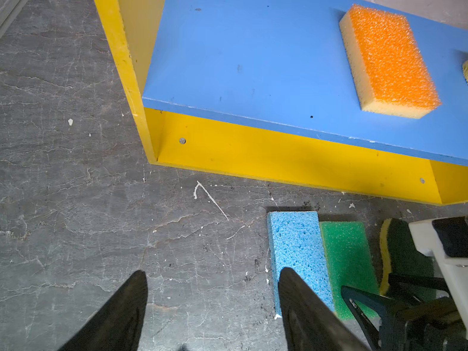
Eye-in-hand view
**Question:** teleop check: sideways distance from claw to the orange sponge at [396, 88]?
a. right 17.3 centimeters
b. left 17.3 centimeters
**Answer:** a

**Question:** In the gripper's frame, where vertically is the orange sponge at [396, 88] compared with the gripper's line of pointing?
a. up 6.7 centimeters
b. down 6.7 centimeters
**Answer:** a

**Question:** Looking at the wrist camera feed, what's the up/down separation between the blue board at [250, 63] and the gripper's pointing line?
a. down 8.6 centimeters
b. up 8.6 centimeters
**Answer:** b

**Question:** Ignoring left-right and up-down, how far ahead of the fingers along the approach axis is the light blue sponge at [296, 246]?
a. 14.0 centimeters
b. 6.5 centimeters
**Answer:** a

**Question:** Measure how far the yellow bottom board at [223, 148] is from the gripper's fingertips.
a. 22.9 centimeters
b. 14.8 centimeters
**Answer:** a

**Question:** In the direction the fingers point, how far is the blue board at [250, 63] ahead of the jaws?
a. 10.1 centimeters
b. 6.7 centimeters
c. 15.2 centimeters
d. 22.9 centimeters
**Answer:** c

**Question:** If the gripper were to line up with the blue board at [250, 63], would it shift left or right?
a. left
b. right
**Answer:** b

